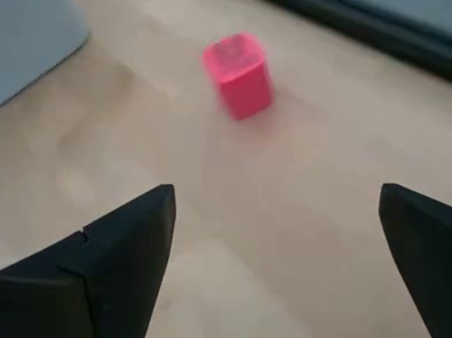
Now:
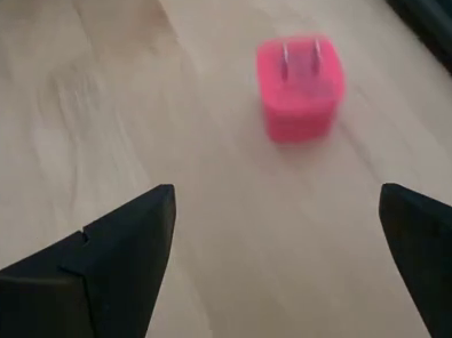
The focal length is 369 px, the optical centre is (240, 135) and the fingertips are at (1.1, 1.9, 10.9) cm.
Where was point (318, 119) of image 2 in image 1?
[256, 77]
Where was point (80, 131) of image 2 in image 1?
[94, 166]
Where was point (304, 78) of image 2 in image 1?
[237, 58]
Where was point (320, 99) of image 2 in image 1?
[253, 64]
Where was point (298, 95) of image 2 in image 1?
[236, 68]
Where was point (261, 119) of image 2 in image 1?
[222, 104]
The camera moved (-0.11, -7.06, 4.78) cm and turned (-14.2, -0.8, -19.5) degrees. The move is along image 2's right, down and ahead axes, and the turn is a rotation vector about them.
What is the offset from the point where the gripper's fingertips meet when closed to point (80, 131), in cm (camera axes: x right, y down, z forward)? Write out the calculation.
Match in image 1: (94, 166)
Lens distortion: small
Without the rotation = (94, 166) rotated by (14.2, 0.8, 19.5) degrees = (110, 25)
Disparity in y = 25 - 131 = -106 px
Pixels from centre = 25 - 135 = -110 px
Depth = (focal length × move down - pixels from centre × move ahead) / disparity = (369 × (-7.06) - (-110) × 4.78) / (-106) = (-2605.14 - (-525.8)) / (-106) = -2079.34 / (-106) = 19.6 cm
Right of the camera = (x - centre x) × depth / focal length = (80 - 240) × 19.6 / 369 = -8.5 cm
Down from the camera = (y - centre y) × depth / focal length = (131 - 135) × 19.6 / 369 = -0.2 cm
From the fingertips = (right, down, depth) - fingertips = (-8.5, -0.2, 19.6) - (1.1, 1.9, 10.9) = (-9.6, -2.1, 8.7) cm
Is that point where the fingertips would close? no
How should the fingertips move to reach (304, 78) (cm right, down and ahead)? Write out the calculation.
Match in image 1: (237, 58)
Lens distortion: small
Without the rotation = (237, 58) rotated by (14.2, 0.8, 19.5) degrees = (287, -38)
Disparity in y = -38 - 78 = -116 px
Pixels from centre = -38 - 135 = -173 px
Depth = (focal length × move down - pixels from centre × move ahead) / disparity = (369 × (-7.06) - (-173) × 4.78) / (-116) = (-2605.14 - (-826.94)) / (-116) = -1778.2 / (-116) = 15.3 cm
Right of the camera = (x - centre x) × depth / focal length = (304 - 240) × 15.3 / 369 = 2.7 cm
Down from the camera = (y - centre y) × depth / focal length = (78 - 135) × 15.3 / 369 = -2.4 cm
From the fingertips = (right, down, depth) - fingertips = (2.7, -2.4, 15.3) - (1.1, 1.9, 10.9) = (1.6, -4.3, 4.4) cm
Is that point where the fingertips would close? no
